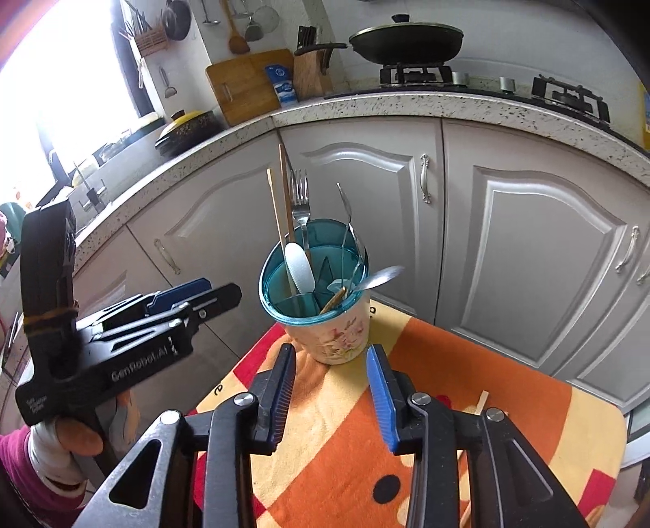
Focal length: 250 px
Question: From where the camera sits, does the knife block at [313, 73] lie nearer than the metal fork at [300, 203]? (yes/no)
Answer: no

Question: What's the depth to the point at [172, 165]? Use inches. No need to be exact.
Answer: 17

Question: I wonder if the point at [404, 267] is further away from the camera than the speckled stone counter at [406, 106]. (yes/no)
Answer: yes

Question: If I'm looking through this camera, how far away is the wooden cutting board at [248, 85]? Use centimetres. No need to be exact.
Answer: 67

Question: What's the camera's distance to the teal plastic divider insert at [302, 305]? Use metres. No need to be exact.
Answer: 0.29

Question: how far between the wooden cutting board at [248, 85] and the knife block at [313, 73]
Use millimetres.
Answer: 246

